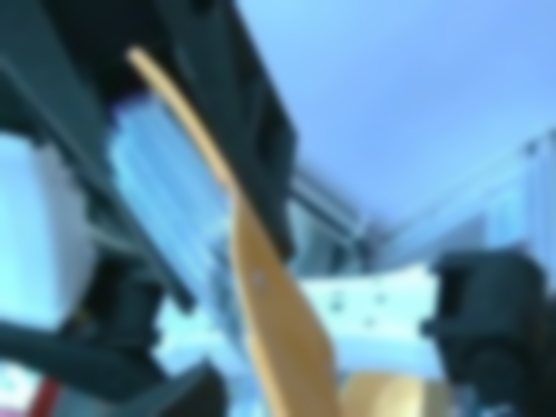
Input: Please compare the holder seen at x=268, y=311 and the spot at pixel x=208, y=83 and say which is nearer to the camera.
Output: holder seen at x=268, y=311
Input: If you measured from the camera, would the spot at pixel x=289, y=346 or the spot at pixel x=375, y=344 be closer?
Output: spot at pixel x=289, y=346
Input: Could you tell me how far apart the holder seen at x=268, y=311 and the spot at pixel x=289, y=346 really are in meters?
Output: 0.010
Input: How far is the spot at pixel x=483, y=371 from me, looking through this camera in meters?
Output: 0.472
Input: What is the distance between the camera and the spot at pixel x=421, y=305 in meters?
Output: 0.487
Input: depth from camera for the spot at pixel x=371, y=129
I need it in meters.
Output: 0.814
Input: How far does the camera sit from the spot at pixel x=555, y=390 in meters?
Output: 0.495
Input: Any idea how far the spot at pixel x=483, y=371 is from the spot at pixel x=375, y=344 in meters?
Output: 0.070
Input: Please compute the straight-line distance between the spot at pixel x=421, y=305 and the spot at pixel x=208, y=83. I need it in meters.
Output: 0.276
